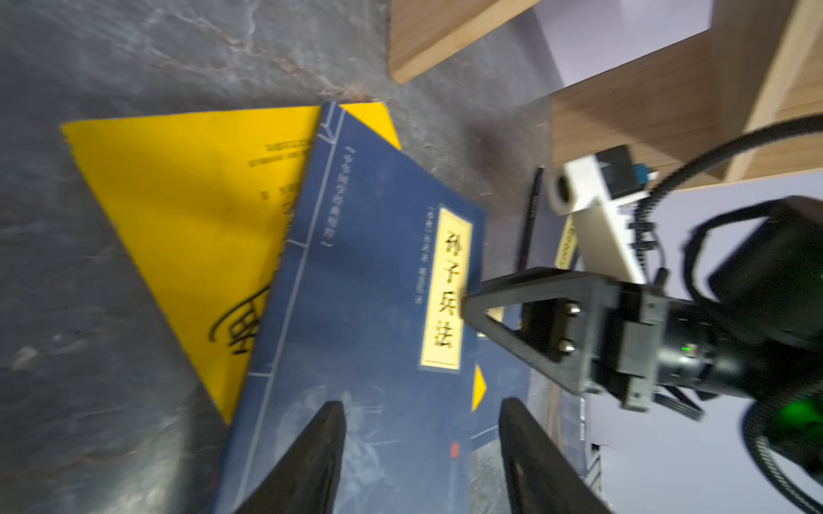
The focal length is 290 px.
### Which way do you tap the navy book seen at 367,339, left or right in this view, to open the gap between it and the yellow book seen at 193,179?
right

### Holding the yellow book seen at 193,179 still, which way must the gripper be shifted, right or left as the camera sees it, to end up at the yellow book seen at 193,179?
left

